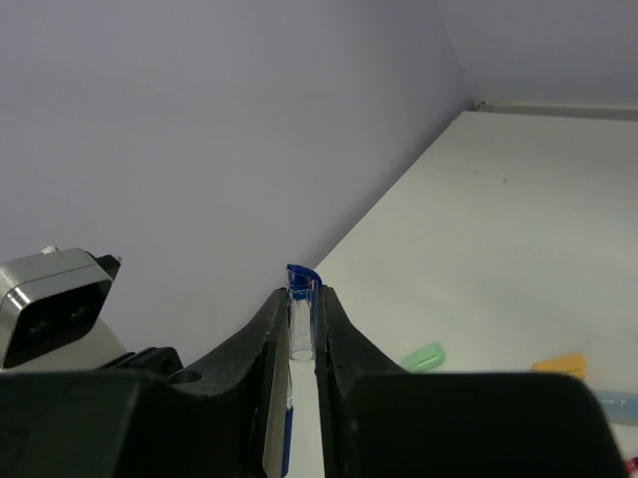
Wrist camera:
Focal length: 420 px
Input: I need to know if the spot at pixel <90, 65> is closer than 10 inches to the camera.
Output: no
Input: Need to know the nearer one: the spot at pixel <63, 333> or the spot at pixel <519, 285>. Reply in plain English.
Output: The spot at pixel <63, 333>, I think.
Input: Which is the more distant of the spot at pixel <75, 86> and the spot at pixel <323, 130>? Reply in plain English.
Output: The spot at pixel <323, 130> is further away.
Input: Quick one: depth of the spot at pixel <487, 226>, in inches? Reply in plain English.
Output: 21.3 inches from the camera.
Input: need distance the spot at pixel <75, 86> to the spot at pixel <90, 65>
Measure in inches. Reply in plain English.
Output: About 1.2 inches, straight-line.
